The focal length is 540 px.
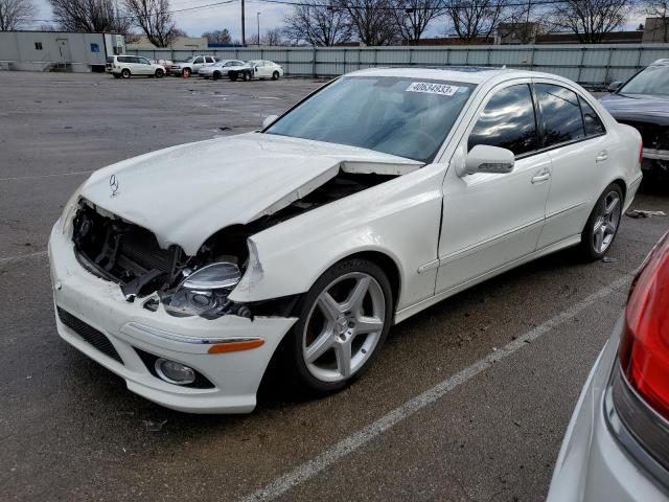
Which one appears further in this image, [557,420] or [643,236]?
[643,236]

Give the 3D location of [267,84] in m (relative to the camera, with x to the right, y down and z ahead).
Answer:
(-4.52, -11.19, 36.56)

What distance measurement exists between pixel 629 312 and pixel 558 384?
75.8 inches

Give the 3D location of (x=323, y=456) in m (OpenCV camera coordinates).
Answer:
(-0.05, 0.93, 2.46)

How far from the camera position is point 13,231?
5.34 metres

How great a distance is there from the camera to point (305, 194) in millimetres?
2727

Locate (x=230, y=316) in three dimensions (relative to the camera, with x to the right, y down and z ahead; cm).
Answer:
(-44, 28, 233)

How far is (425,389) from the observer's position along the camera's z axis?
118 inches

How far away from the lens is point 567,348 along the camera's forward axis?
11.4 ft

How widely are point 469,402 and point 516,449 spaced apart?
392mm

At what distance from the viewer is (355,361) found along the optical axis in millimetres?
2969

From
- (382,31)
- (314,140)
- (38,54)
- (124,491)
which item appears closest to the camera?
(124,491)

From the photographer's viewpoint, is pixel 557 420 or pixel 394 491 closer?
pixel 394 491

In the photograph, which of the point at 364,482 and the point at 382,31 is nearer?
the point at 364,482

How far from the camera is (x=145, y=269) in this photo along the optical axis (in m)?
2.71

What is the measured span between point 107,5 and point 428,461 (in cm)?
8293

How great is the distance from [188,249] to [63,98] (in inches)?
863

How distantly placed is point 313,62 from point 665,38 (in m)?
35.2

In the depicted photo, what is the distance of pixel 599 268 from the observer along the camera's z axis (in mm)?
4840

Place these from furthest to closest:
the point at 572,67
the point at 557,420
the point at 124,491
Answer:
the point at 572,67 > the point at 557,420 > the point at 124,491

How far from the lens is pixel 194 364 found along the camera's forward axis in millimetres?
2322

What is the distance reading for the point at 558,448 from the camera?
2.54 meters

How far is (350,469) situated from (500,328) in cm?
173
